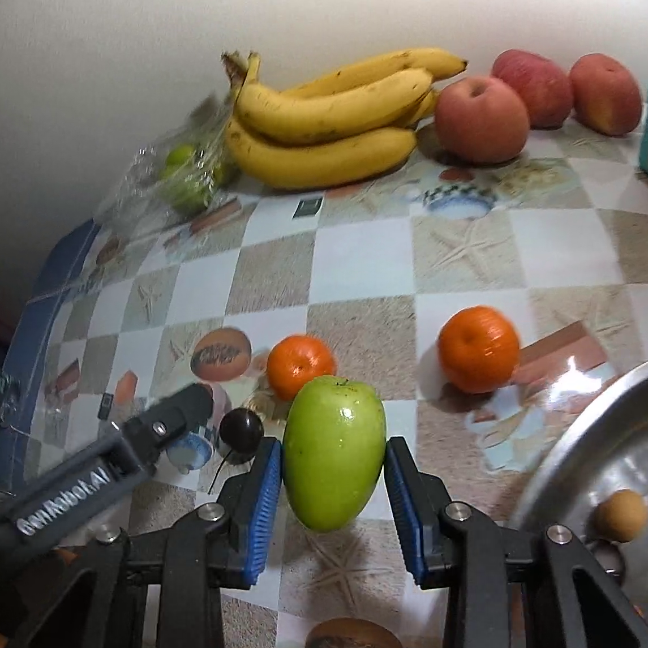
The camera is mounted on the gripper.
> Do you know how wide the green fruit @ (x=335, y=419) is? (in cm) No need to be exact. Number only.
3
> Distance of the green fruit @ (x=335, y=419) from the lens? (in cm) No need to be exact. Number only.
11
